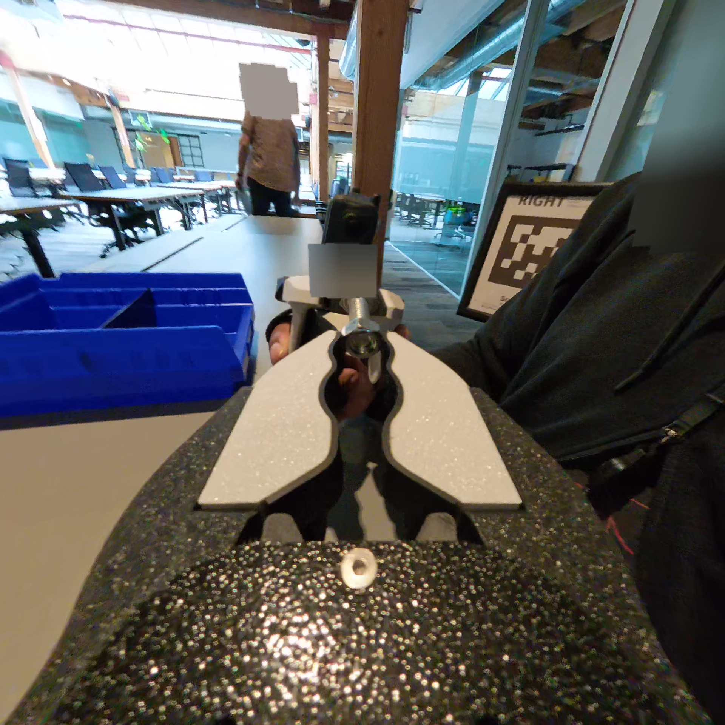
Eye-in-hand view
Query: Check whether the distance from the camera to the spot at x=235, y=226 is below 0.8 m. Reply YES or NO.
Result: NO
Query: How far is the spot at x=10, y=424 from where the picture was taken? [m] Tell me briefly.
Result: The depth is 0.32 m.
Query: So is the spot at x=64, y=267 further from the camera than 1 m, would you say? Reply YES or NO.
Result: YES
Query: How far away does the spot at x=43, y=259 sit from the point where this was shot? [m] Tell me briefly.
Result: The spot at x=43, y=259 sits about 2.29 m away.
